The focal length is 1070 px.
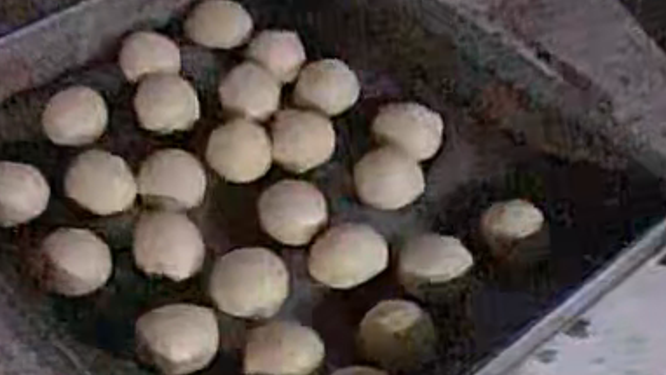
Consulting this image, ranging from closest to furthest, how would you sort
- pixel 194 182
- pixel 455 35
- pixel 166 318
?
pixel 166 318
pixel 194 182
pixel 455 35

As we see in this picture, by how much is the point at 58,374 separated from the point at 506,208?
0.318 m

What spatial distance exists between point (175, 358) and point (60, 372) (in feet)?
0.231

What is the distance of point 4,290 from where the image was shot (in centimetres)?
67.6

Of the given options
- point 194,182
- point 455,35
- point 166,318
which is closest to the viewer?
point 166,318

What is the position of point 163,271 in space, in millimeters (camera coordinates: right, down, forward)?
(-110, 54, 686)

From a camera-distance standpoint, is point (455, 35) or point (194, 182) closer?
point (194, 182)

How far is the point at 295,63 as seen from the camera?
2.696 feet

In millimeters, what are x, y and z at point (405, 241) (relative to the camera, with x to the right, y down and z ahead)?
(47, 36, 706)

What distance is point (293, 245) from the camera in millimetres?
723

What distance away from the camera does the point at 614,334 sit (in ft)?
2.279

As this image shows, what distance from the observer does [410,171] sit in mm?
778

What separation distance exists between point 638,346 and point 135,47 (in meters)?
0.418

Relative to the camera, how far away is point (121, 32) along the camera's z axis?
2.655 ft

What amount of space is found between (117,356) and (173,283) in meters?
0.061

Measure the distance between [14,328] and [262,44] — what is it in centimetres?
29.2

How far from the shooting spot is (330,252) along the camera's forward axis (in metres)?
0.694

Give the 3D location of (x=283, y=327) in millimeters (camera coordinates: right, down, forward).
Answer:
(-31, 87, 659)

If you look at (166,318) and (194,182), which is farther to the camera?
(194,182)

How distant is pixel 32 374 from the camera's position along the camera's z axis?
0.635 m

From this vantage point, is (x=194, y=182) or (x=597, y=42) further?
(x=597, y=42)

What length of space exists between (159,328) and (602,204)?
0.329 metres

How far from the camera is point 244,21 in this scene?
86.4 cm
